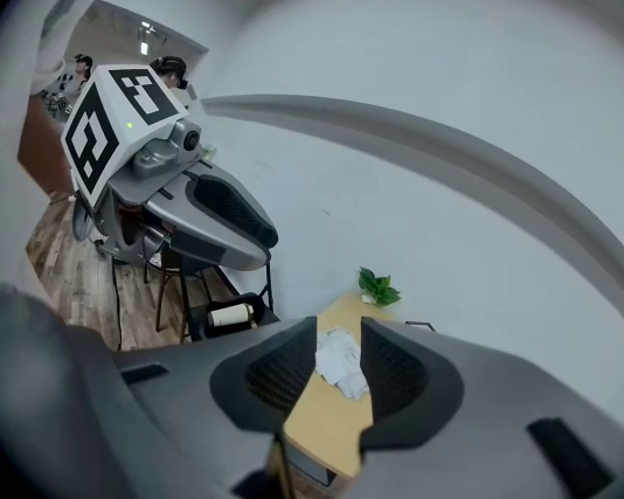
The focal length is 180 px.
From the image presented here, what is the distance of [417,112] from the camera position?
0.444m

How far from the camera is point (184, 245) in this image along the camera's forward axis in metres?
0.116

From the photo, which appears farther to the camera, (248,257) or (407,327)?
(248,257)

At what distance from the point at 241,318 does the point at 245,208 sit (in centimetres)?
76.3

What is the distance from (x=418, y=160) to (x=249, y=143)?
125.9 cm

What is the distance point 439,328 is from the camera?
0.613 meters

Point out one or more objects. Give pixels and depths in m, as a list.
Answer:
- wet wipes pack (340, 359): 0.413 m

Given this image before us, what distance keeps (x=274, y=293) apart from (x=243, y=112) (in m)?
1.570

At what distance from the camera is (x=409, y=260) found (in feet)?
2.209

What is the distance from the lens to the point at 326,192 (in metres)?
0.880

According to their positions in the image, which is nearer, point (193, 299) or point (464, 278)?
point (464, 278)

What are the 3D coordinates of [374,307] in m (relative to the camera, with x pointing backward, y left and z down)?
(-0.744, -0.273, 0.267)

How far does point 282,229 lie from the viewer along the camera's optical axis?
1092 mm

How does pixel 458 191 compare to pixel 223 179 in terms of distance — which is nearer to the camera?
pixel 223 179

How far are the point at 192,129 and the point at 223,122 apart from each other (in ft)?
6.765

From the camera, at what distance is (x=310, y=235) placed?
0.968 meters

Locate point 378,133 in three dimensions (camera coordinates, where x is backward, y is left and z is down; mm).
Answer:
(-683, -297, -541)

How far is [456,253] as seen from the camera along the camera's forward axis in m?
0.557
